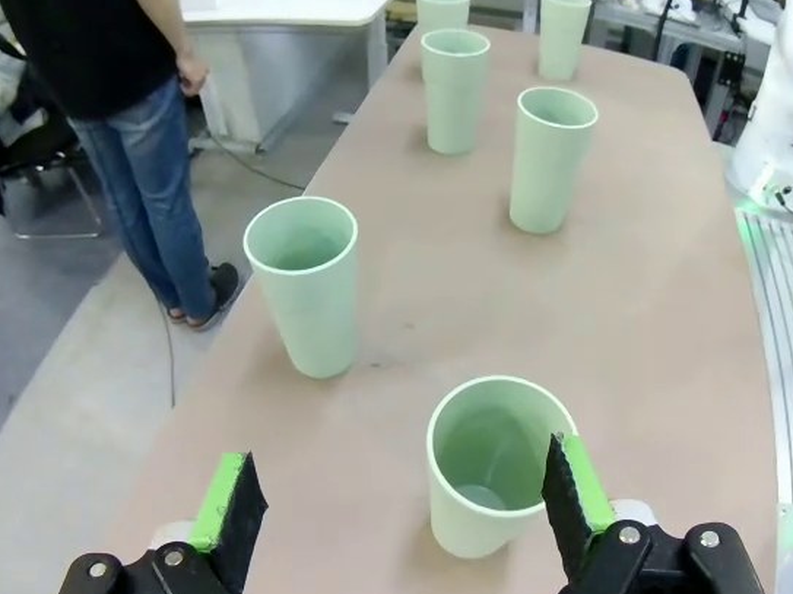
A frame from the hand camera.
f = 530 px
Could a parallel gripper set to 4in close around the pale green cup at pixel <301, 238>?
Yes.
